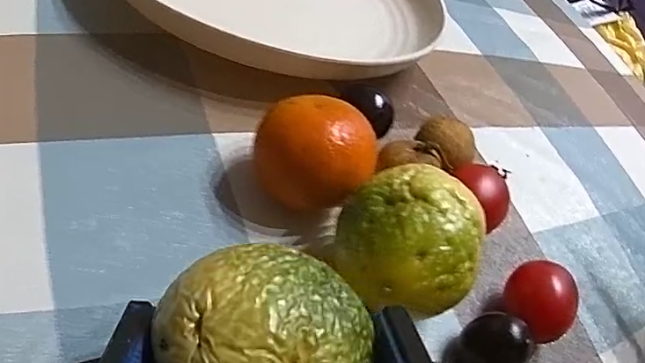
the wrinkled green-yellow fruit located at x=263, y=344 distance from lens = 97 mm
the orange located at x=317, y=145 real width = 40 mm
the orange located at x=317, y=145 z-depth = 168 mm
